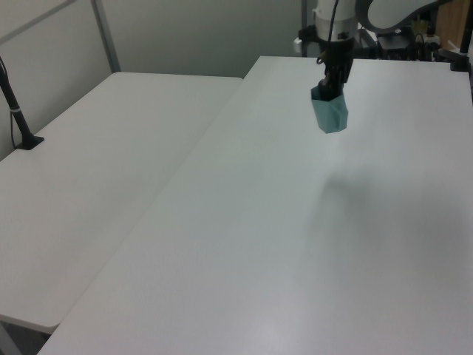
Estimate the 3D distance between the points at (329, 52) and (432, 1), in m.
0.241
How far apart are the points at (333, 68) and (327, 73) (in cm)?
1.7
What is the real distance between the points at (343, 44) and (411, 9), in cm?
18.7
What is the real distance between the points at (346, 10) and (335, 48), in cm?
8.6
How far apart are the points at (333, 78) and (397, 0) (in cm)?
26.4
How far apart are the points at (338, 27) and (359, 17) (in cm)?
9.3
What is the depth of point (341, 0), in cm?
89.7
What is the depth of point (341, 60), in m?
1.000
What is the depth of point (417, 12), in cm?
81.9
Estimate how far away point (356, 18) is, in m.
0.944
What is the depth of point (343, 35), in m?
0.950
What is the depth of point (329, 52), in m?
0.993
